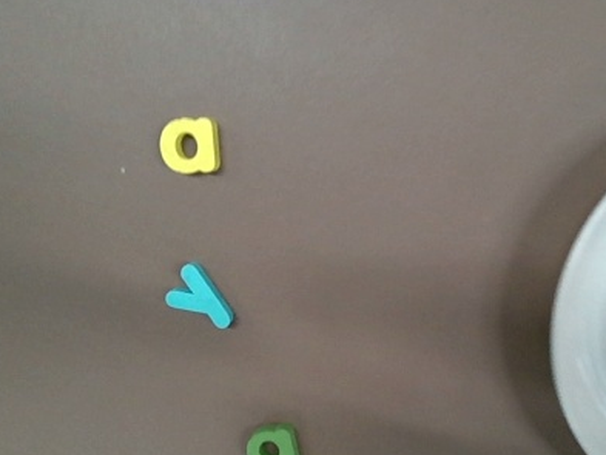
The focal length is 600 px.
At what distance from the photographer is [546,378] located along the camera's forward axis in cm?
27.7

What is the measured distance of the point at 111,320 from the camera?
307mm

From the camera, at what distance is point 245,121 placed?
0.28m

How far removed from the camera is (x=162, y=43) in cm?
28.5

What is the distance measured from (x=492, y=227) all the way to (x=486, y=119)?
0.05 metres

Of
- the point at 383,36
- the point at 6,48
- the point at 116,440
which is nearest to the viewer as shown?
the point at 383,36

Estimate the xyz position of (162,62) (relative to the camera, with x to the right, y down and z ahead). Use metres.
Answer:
(-0.063, -0.075, 0.286)

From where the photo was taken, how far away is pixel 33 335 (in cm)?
31.5

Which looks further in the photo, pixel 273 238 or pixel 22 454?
pixel 22 454

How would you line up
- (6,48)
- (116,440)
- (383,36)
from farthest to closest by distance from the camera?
1. (116,440)
2. (6,48)
3. (383,36)

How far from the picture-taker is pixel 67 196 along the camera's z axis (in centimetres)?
30.1

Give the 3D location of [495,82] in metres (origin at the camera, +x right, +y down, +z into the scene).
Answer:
(0.086, -0.064, 0.264)

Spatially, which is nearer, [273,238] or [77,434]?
[273,238]

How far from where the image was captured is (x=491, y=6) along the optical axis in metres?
0.26

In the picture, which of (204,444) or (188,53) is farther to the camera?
(204,444)

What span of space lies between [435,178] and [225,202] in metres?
0.10

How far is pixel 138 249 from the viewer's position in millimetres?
300

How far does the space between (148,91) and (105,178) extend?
4.6 centimetres

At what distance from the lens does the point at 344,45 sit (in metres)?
0.27

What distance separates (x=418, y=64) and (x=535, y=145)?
6.4 centimetres

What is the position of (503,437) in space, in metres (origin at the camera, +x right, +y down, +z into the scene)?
(0.101, 0.105, 0.284)

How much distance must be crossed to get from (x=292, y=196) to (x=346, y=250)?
36 mm

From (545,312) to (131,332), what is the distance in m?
0.20
